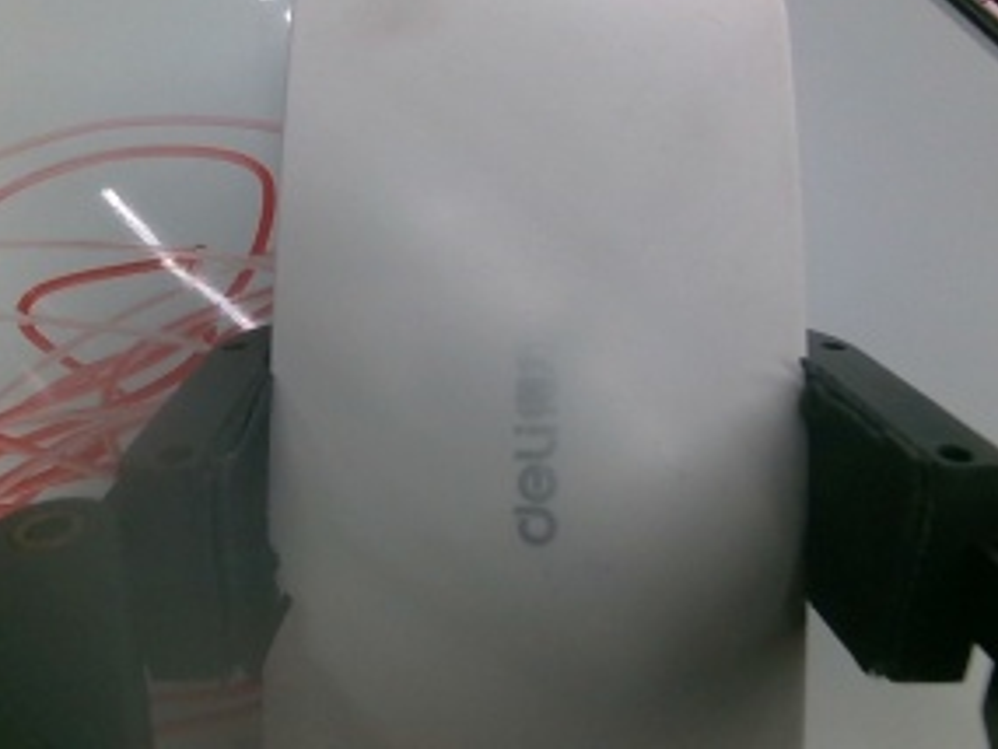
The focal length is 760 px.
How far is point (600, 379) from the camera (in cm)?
8.3
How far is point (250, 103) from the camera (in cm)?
11.7
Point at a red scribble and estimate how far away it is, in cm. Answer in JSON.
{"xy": [40, 442], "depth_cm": 11.4}
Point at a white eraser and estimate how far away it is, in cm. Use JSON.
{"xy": [541, 442], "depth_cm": 8.2}
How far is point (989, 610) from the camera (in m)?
0.068
